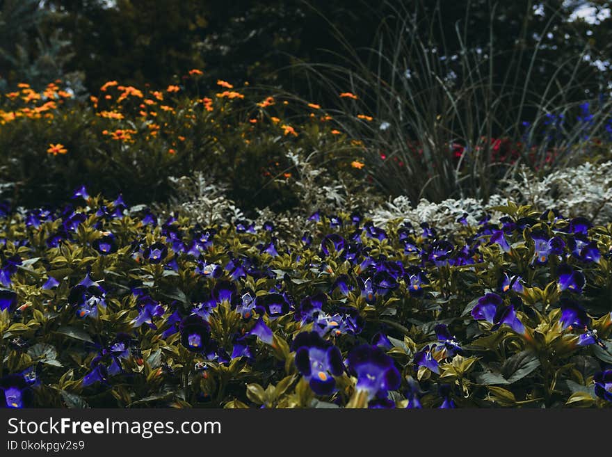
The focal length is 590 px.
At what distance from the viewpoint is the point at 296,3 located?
9773 mm

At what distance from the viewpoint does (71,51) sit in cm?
1242

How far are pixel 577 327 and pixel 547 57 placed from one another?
9119mm

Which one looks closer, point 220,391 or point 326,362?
point 326,362

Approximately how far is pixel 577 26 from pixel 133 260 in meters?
9.67

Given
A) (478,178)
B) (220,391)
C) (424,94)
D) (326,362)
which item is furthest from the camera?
(424,94)

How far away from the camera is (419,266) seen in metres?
2.24

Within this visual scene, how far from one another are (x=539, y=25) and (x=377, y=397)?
9.71 meters

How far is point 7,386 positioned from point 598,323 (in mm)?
1371

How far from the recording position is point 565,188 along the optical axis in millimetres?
3646

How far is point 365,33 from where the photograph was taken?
31.0 ft

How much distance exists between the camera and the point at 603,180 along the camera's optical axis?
354 centimetres

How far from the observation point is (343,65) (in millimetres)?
9812

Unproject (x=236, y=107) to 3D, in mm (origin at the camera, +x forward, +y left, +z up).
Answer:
(6480, 772, 1336)

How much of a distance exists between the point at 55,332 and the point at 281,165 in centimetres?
324

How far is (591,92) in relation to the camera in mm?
8773

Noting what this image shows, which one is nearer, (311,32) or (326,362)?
(326,362)

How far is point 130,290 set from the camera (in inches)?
79.1

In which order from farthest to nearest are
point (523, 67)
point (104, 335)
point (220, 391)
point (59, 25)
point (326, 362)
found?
point (59, 25)
point (523, 67)
point (104, 335)
point (220, 391)
point (326, 362)

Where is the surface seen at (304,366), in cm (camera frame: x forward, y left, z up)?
(100, 0, -24)

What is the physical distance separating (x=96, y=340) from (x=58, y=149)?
3226mm

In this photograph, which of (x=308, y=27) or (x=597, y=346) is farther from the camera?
(x=308, y=27)
